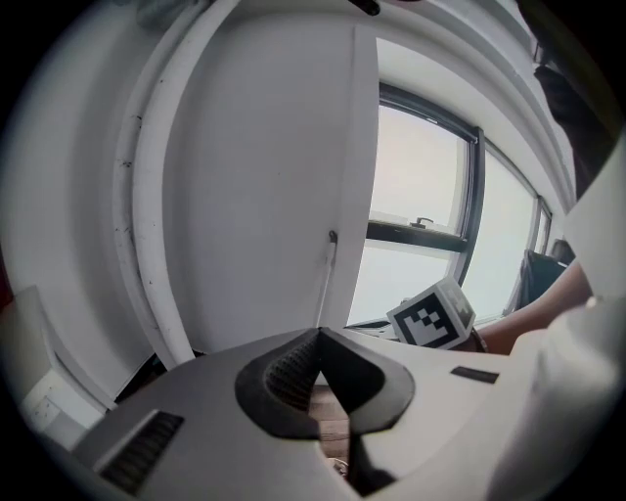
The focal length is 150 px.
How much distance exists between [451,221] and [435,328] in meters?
1.09

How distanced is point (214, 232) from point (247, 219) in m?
0.15

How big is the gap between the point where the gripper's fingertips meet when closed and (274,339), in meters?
0.04

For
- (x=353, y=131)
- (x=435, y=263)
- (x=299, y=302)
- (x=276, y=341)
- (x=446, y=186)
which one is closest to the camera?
(x=276, y=341)

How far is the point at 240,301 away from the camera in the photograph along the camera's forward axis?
22.58 inches

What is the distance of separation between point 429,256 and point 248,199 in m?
1.09

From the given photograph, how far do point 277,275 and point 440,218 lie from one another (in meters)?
1.04

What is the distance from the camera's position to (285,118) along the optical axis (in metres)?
0.38

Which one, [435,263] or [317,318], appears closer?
[317,318]

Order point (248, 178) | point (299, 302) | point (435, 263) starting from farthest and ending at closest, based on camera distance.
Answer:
point (435, 263), point (299, 302), point (248, 178)

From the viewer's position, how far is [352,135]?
0.39 metres

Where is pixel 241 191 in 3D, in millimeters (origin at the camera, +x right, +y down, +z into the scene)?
(-251, -208, 454)

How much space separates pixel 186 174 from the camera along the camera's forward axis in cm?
42.8

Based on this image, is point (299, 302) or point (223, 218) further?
point (299, 302)

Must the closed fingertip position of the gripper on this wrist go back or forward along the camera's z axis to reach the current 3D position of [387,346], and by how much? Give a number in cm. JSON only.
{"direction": "back", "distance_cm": 3.8}

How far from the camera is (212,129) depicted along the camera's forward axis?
383 mm

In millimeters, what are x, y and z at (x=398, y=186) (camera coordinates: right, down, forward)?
(477, -373, 735)

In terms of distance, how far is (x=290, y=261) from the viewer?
520mm

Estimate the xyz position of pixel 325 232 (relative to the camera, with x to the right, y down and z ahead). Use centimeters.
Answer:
(3.5, -6.5, 48.9)

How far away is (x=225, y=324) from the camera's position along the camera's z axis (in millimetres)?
612

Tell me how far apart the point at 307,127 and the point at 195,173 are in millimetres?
443

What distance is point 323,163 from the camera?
42.7 centimetres

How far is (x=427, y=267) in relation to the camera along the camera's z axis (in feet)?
2.85

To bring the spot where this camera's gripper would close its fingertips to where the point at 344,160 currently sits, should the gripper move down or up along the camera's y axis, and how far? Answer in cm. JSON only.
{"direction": "up", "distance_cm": 34.1}

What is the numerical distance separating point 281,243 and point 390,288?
794mm

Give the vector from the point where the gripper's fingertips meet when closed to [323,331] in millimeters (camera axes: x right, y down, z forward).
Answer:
(-2, 3, -12)

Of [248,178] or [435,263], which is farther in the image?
[435,263]
